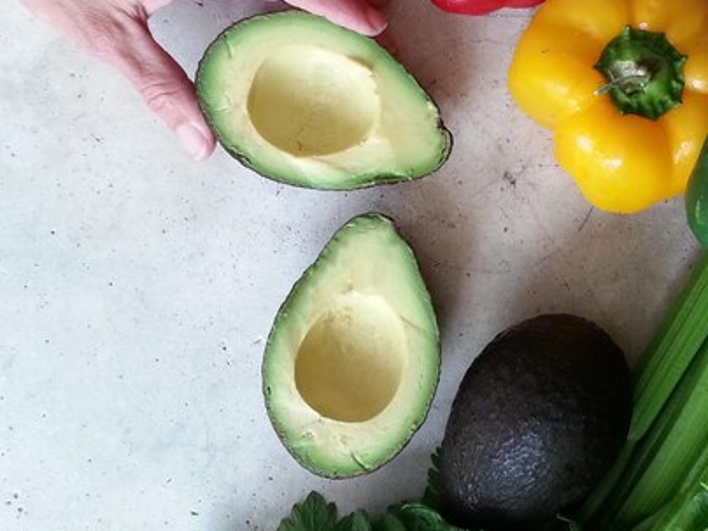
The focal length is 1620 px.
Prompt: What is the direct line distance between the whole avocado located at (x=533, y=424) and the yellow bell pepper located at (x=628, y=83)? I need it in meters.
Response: Around 0.133m, point to point.

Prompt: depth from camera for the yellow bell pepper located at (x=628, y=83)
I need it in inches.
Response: 23.8in from the camera.

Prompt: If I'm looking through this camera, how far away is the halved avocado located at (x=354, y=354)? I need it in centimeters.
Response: Around 65.2cm.

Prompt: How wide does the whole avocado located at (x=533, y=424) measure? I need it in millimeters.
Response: My estimate is 65mm.

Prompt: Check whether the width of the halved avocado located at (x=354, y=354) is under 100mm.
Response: Yes

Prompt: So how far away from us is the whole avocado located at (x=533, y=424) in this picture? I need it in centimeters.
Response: I'd estimate 60.8cm.

